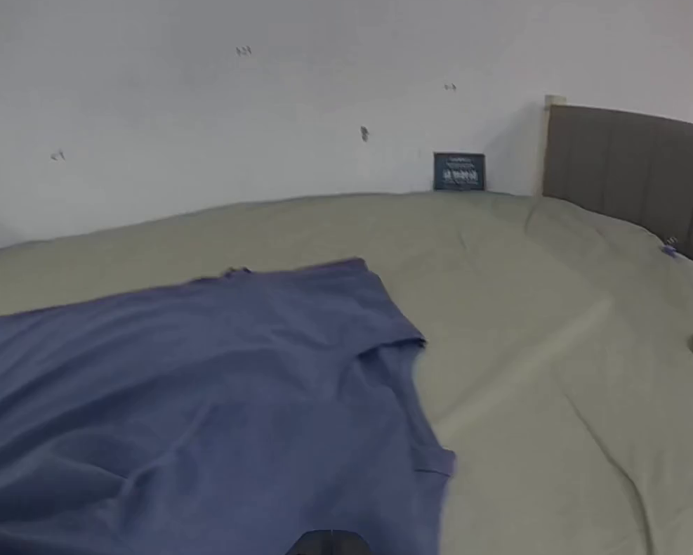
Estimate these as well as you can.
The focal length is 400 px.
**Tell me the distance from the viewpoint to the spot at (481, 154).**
About 125.7 cm

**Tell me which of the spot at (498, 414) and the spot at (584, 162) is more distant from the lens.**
The spot at (584, 162)

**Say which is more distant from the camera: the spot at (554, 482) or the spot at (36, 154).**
The spot at (36, 154)

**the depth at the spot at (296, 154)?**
About 118.6 cm

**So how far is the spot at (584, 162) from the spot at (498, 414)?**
About 95.6 cm

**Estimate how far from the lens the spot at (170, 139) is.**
About 110.8 cm

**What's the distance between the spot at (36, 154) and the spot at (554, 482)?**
About 153.0 cm

